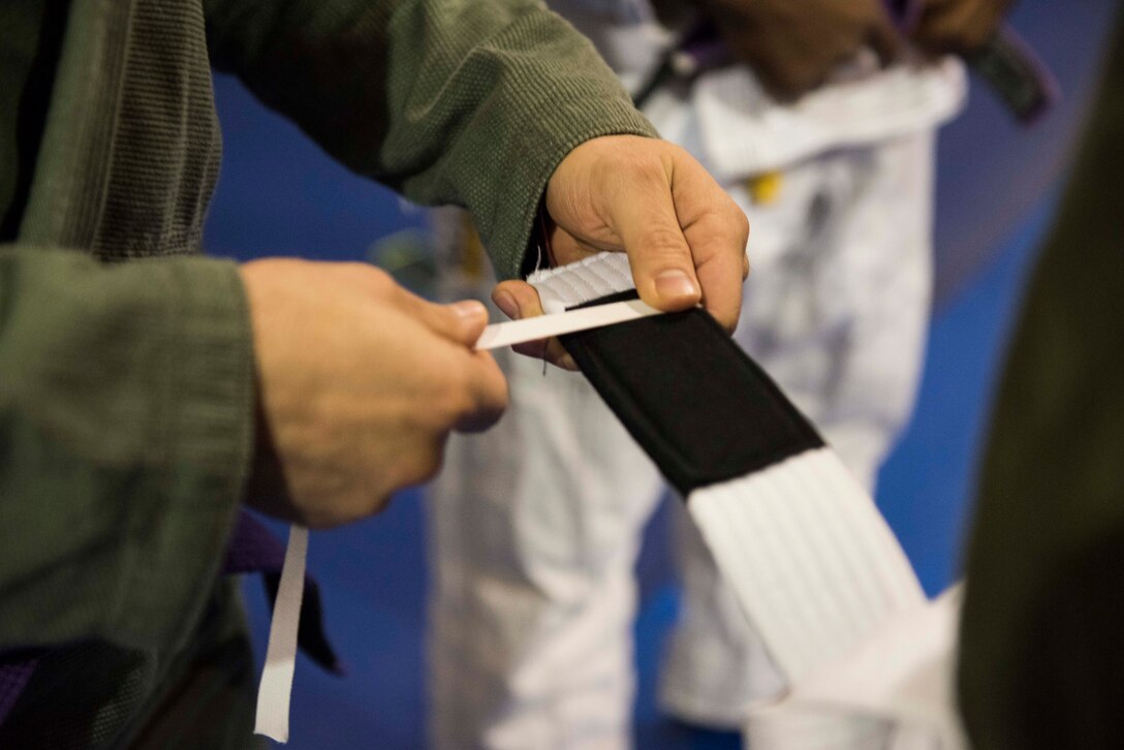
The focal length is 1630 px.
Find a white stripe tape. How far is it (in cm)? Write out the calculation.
Position in the image: (283, 644)
Edges: (270, 738), (299, 526)
Size in pixels = sqrt((299 - 270)^2 + (738 - 526)^2) = 214 px
True size: about 6.3 cm
Depth = focal length * true size / size in pixels = 1630 * 6.3 / 214 = 48.0 cm
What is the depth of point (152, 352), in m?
0.406
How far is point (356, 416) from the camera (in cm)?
42.8
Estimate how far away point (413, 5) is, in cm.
56.2
